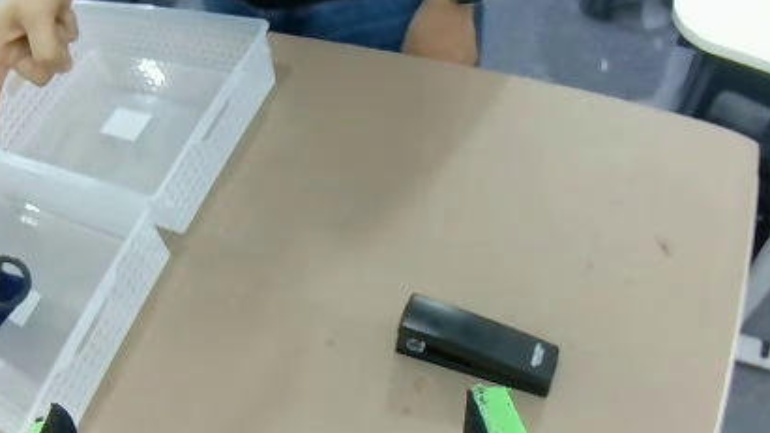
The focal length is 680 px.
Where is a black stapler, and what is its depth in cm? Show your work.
Pixel: (441, 332)
Opposite edges: (402, 321), (553, 372)
Apparent span = √((553 - 402)² + (372 - 321)²) = 159 px
Physical span ≈ 11.0 cm
Depth = focal length × physical span / apparent span = 680 × 11.0 / 159 = 47.0 cm
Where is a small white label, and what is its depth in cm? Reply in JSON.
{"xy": [124, 124], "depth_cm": 68.1}
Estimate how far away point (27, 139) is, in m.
0.70
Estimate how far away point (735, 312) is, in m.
0.47
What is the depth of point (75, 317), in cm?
57.7
